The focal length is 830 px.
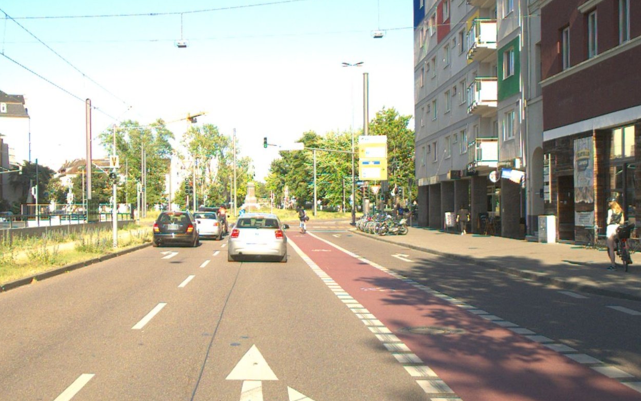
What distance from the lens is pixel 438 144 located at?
5692cm

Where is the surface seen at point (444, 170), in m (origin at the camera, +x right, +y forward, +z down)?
(8.14, 55.14, -1.90)

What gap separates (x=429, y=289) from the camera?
56.1 ft

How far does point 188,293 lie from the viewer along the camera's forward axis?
49.5 ft

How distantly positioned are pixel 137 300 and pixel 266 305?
7.36 feet

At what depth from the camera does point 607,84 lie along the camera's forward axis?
28.4 metres

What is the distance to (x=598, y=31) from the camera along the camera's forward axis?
29.6 metres

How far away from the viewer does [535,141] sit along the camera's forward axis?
120ft

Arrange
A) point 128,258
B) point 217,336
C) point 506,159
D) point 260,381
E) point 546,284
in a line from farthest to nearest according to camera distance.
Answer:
point 506,159, point 128,258, point 546,284, point 217,336, point 260,381

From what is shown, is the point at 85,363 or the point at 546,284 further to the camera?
the point at 546,284

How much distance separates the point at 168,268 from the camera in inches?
856

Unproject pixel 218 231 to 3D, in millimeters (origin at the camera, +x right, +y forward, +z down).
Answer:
(-5124, 41507, 1474)

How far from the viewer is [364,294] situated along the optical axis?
1573 cm

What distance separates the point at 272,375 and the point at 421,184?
186 feet

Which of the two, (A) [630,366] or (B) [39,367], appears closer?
(B) [39,367]

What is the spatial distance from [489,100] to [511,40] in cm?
349

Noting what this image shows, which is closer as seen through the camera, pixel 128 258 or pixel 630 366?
pixel 630 366

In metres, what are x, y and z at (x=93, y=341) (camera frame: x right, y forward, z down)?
(-2.57, 9.33, 1.53)

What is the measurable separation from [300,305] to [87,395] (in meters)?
7.23

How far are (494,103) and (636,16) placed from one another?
59.4 ft

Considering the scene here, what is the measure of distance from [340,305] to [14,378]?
708 centimetres

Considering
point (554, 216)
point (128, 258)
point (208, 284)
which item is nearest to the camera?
point (208, 284)

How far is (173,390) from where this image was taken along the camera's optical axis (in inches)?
274
